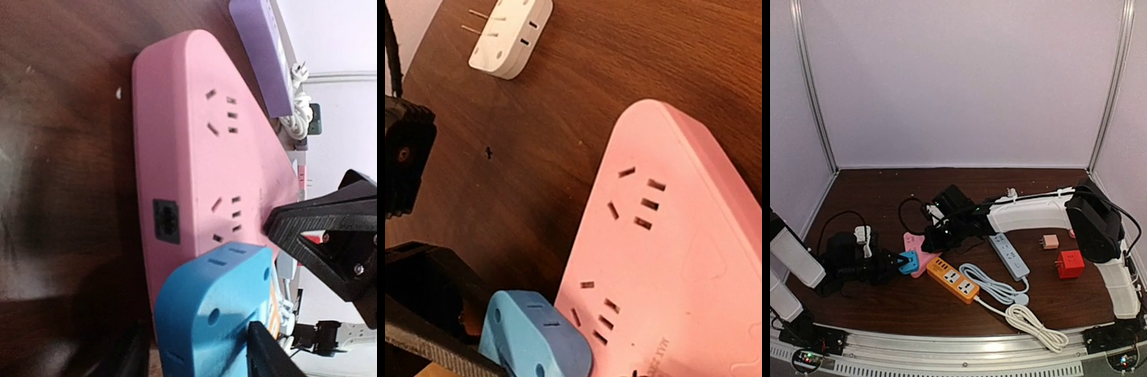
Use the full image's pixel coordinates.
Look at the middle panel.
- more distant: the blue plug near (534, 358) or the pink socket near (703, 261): the blue plug
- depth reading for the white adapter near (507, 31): 21 cm
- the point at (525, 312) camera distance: 12 cm
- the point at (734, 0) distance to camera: 13 cm
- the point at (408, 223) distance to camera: 31 cm
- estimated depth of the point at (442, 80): 31 cm
